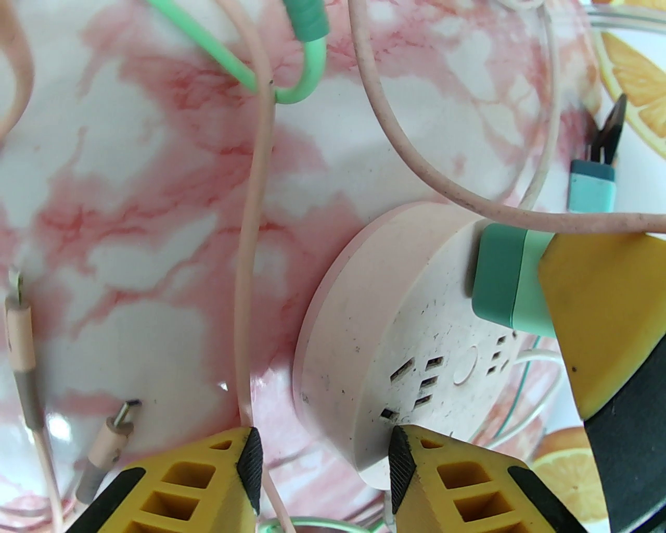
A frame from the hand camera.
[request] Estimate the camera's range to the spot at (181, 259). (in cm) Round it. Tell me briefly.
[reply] Around 7 cm.
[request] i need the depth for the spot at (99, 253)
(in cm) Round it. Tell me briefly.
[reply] 6 cm from the camera.
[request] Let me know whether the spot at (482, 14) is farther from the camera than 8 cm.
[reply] yep
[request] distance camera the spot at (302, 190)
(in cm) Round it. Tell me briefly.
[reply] 9 cm from the camera.
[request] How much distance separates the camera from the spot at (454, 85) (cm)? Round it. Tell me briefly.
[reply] I'd say 11 cm.
